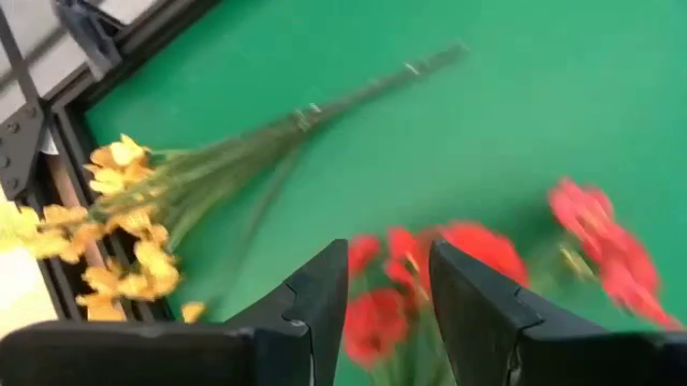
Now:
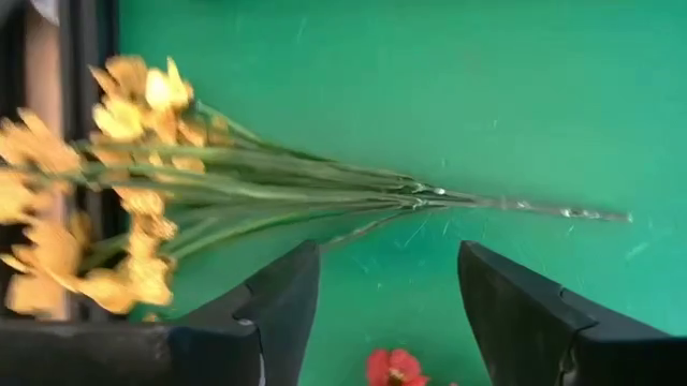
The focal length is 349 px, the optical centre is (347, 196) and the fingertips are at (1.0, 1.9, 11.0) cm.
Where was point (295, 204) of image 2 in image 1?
[229, 170]
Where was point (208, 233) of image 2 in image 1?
[188, 222]
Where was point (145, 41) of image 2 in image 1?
[110, 134]
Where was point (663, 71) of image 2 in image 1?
out of view
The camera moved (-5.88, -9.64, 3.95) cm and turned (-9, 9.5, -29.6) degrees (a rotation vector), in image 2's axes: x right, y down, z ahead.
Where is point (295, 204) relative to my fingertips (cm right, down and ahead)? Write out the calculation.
Same point in image 1: (229, 170)
Lens distortion: small
With the camera's turn undone = (229, 170) rotated by (9, -9.5, 29.6) degrees = (204, 35)
Parallax in y = 35 - 204 = -169 px
Pixels from centre = 35 - 196 = -161 px
Depth = (focal length * move down - pixels from centre * move ahead) / parallax = (349 * (-9.64) - (-161) * 3.95) / (-169) = (-3364.36 - (-635.95)) / (-169) = -2728.41 / (-169) = 16.1 cm
Right of the camera = (x - centre x) * depth / focal length = (295 - 347) * 16.1 / 349 = -2.4 cm
Down from the camera = (y - centre y) * depth / focal length = (204 - 196) * 16.1 / 349 = 0.4 cm
Offset = (right, down, depth) - fingertips = (-2.4, 0.4, 16.1) - (1.0, 1.9, 11.0) = (-3.4, -1.5, 5.1) cm
Between the fingers? no
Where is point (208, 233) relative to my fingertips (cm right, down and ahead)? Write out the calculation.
Same point in image 1: (188, 222)
Lens distortion: small
With the camera's turn undone = (188, 222) rotated by (9, -9.5, 29.6) degrees = (134, 62)
Parallax in y = 62 - 233 = -171 px
Pixels from centre = 62 - 196 = -134 px
Depth = (focal length * move down - pixels from centre * move ahead) / parallax = (349 * (-9.64) - (-134) * 3.95) / (-171) = (-3364.36 - (-529.3)) / (-171) = -2835.06 / (-171) = 16.6 cm
Right of the camera = (x - centre x) * depth / focal length = (208 - 347) * 16.6 / 349 = -6.6 cm
Down from the camera = (y - centre y) * depth / focal length = (233 - 196) * 16.6 / 349 = 1.8 cm
Offset = (right, down, depth) - fingertips = (-6.6, 1.8, 16.6) - (1.0, 1.9, 11.0) = (-7.6, -0.1, 5.6) cm
Between the fingers? no
